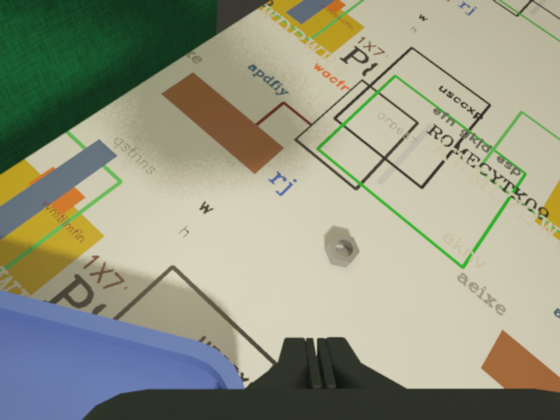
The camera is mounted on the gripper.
> Estimate, in the real 3D scene, the distance from point x=359, y=290 to the nut at x=347, y=244. In millimetres, please. No need to be exact. Leave out the unit.
31
> From where the camera sits, does point x=359, y=290 lie nearer than point x=6, y=355? Reply YES or NO.
NO
> closer to camera: the nut at x=347, y=244 or point x=258, y=369?
point x=258, y=369
> Find the distance between point x=395, y=213 and the camera. In millimetres, please. No need to be exact. Leave out the unit.
324
> Given 480 mm, is point x=381, y=287 nearer the camera than that? Reply YES or NO.
YES
> Assess if point x=53, y=86 is at a larger distance from the camera than point x=409, y=255. Reply YES or NO.
YES
> How far do you reckon point x=6, y=355 is from point x=258, y=369 in millimetres? No need to be exact. Leave out the unit.
139
